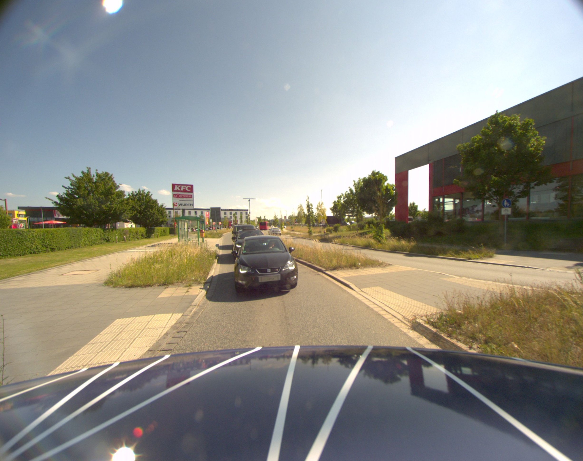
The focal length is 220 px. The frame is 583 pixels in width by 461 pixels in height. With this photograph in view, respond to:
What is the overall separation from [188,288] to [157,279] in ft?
3.78

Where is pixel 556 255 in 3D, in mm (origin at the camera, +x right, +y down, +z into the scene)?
(13569, 1278, 10588)

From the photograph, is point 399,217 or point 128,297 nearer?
point 128,297

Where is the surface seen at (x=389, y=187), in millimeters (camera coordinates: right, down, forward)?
(12144, -5231, 26420)

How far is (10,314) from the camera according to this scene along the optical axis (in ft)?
15.1

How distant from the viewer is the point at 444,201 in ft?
86.8

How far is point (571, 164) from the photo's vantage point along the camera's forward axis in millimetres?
16314

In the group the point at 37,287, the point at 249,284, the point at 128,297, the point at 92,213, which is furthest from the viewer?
the point at 92,213

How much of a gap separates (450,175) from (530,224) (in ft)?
34.8

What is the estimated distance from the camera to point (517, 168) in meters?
16.3

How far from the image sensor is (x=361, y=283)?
6.22m

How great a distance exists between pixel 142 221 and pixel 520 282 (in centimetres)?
3452

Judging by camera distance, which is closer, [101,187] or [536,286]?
[536,286]

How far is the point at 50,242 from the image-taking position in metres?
13.3

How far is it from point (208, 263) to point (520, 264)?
44.7ft

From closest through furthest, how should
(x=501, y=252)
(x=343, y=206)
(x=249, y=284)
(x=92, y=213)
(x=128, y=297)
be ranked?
(x=249, y=284) → (x=128, y=297) → (x=501, y=252) → (x=92, y=213) → (x=343, y=206)

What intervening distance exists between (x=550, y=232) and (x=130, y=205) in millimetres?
34135

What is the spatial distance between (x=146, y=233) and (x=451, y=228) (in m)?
34.6

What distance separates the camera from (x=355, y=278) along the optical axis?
6.99m

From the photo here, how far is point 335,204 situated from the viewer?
36553 mm

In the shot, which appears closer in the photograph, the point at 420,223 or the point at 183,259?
the point at 183,259

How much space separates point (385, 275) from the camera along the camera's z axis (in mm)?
7199

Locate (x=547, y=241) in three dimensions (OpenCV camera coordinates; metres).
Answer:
(15.29, 0.69, 12.42)
